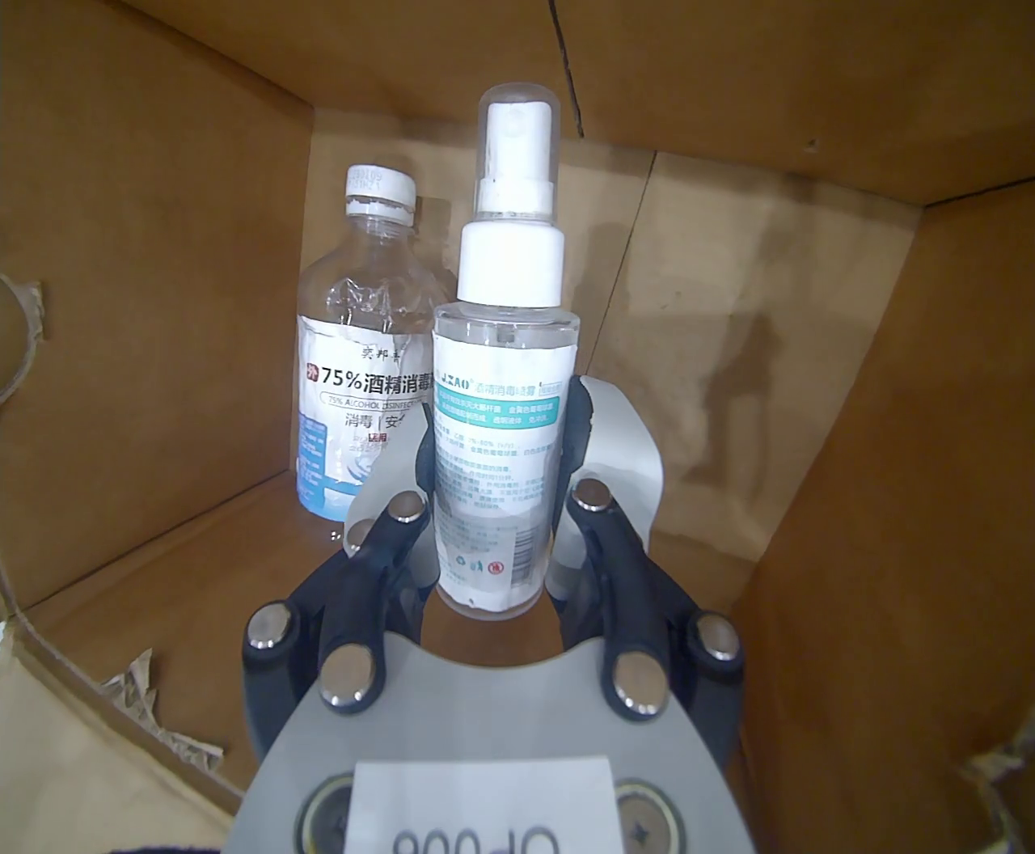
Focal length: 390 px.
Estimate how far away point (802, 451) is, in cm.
16.6
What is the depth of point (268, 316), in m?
0.214
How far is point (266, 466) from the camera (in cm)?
24.5
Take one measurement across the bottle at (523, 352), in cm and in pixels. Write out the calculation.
Real size ≈ 3.5 cm
Edges: (434, 346), (574, 356)
Apparent size = √((574 - 434)² + (356 - 346)²) = 140 px
